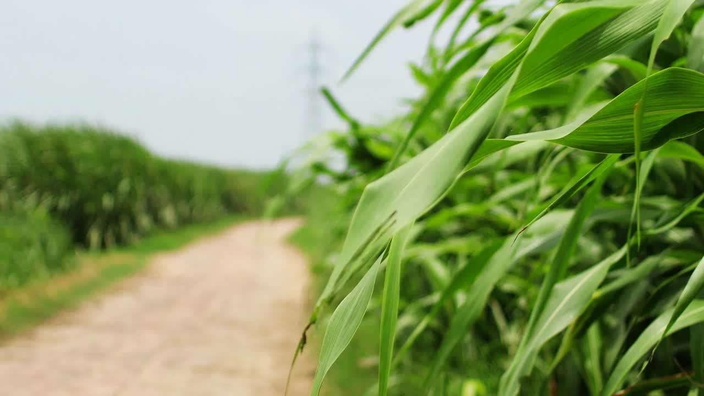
Depth to the curved green leaf seen at (344, 325), please. Use inches. Number only.

35.9

What's the length of the vector from the spot at (586, 33) to the curved green leaf seen at (344, 325), in inches? Number only.

20.6

How far does the spot at (591, 51) lie from the point of view of this shot, in inches? Number only.

38.7

How far is the spot at (603, 45) from me, looking through this camera, in inches? Number only.

38.7

Tell me how far into the scene the spot at (586, 33) sits, measured from the camera. Use inches. Number only.

38.6

What depth would a depth sensor at the camera report for the spot at (636, 2), in inches? Number only.

39.2

